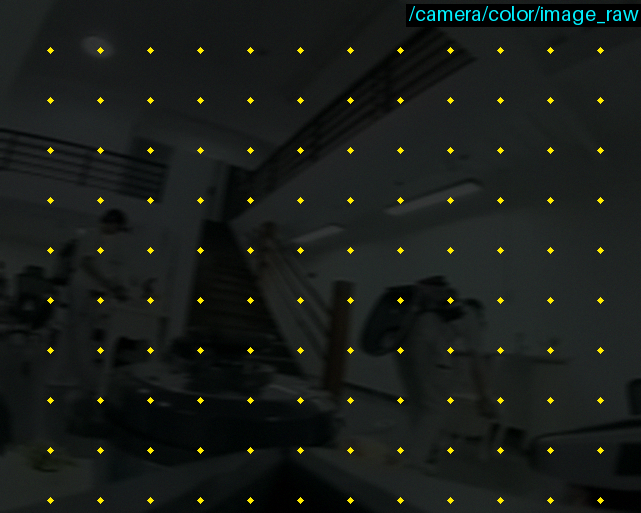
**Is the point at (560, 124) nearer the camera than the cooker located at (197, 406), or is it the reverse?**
the cooker located at (197, 406)

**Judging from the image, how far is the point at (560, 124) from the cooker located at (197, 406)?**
11.0 feet

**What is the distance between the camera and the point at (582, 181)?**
8.9 feet

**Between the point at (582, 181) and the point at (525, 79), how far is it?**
4.6 feet

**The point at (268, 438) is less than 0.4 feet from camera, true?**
no

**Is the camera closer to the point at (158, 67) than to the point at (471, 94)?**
no

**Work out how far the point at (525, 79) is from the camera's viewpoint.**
6.3 feet

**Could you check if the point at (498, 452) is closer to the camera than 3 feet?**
no

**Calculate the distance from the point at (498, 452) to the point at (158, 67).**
25.4 feet

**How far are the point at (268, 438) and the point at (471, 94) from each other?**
9.2 feet

